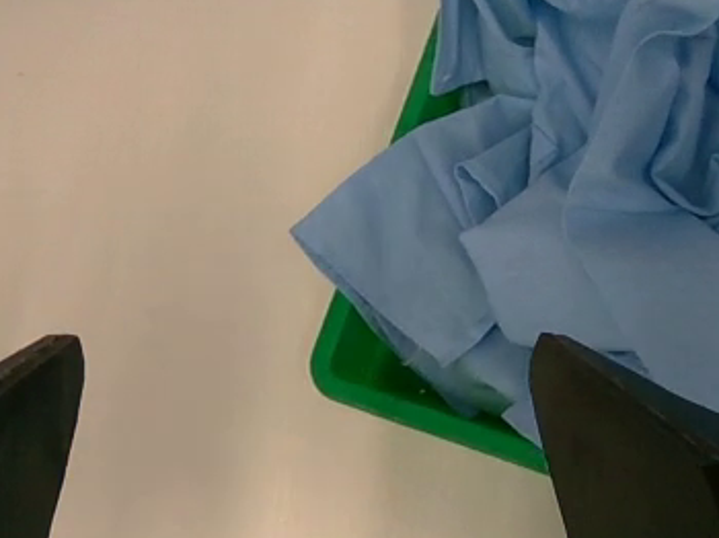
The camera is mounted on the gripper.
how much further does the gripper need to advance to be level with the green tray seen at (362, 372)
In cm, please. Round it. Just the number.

14

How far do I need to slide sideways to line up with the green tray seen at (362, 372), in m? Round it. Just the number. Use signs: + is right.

0.03

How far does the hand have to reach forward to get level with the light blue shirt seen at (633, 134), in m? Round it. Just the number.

0.17

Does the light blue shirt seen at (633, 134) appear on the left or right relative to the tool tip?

right

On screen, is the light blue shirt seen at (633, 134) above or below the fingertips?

above

